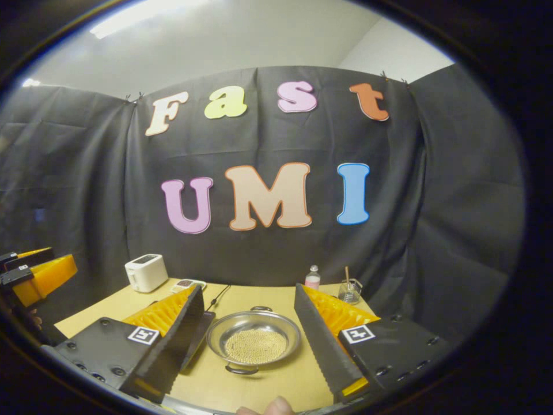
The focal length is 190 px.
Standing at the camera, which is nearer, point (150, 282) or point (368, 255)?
point (150, 282)

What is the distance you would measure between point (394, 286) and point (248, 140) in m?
1.179

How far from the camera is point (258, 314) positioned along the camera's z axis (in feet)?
1.609

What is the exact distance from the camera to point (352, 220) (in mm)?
821

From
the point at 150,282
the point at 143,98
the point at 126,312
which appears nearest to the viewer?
the point at 126,312

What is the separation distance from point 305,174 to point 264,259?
48.4 centimetres

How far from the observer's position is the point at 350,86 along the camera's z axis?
771 millimetres

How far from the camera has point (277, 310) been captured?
61.9 cm

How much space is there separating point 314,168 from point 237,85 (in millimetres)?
666

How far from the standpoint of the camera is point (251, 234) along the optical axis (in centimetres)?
82.9

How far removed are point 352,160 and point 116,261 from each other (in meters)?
1.380

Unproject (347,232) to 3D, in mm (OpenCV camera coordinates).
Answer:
(338, 131, 824)

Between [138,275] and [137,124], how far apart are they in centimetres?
99.5

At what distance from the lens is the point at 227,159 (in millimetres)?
806

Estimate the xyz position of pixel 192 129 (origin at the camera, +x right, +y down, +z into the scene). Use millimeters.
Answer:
(-416, -461, 791)

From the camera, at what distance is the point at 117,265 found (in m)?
0.686

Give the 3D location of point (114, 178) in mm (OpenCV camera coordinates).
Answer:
(-926, -202, 751)

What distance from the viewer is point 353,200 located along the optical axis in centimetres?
81.4

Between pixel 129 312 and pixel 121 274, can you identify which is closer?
pixel 129 312

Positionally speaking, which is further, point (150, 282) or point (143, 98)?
point (143, 98)

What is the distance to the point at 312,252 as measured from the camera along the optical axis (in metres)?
0.831

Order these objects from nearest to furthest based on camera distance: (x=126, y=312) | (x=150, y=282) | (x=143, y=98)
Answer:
(x=126, y=312) → (x=150, y=282) → (x=143, y=98)

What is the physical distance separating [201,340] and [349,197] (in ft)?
2.800
